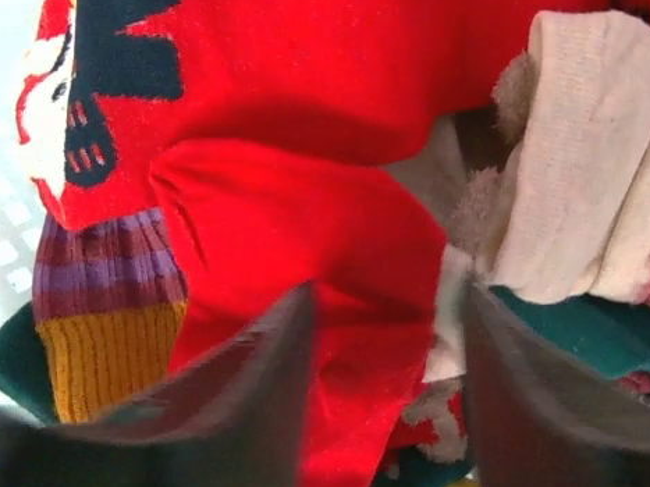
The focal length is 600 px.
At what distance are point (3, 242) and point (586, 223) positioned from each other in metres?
0.182

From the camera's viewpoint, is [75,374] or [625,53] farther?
[75,374]

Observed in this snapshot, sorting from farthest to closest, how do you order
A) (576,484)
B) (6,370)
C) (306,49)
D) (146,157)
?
1. (6,370)
2. (146,157)
3. (306,49)
4. (576,484)

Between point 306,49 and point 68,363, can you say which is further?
point 68,363

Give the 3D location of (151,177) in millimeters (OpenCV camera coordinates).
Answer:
(-42, -16, 153)

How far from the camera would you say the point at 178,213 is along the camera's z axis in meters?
0.151

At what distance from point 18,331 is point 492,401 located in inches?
5.77

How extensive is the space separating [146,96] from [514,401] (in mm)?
111

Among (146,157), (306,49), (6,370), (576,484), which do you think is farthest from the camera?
(6,370)

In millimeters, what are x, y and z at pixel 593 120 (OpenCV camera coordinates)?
(67, -31, 142)

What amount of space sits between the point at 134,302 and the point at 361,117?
0.363 ft

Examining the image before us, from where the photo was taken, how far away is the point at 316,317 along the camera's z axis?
139 millimetres

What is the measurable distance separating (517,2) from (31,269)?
0.174 metres

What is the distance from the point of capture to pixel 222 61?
14.2 centimetres

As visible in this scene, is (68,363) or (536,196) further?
(68,363)

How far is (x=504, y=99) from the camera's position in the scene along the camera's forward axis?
14.7 cm

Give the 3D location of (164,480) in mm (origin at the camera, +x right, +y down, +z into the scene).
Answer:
(-15, 23, 60)

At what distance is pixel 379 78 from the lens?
0.134 metres

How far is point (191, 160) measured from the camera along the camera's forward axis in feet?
0.476

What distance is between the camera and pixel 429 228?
5.14 inches

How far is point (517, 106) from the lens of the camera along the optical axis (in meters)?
0.146

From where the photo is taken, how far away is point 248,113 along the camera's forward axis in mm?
144

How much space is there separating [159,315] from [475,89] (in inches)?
4.99
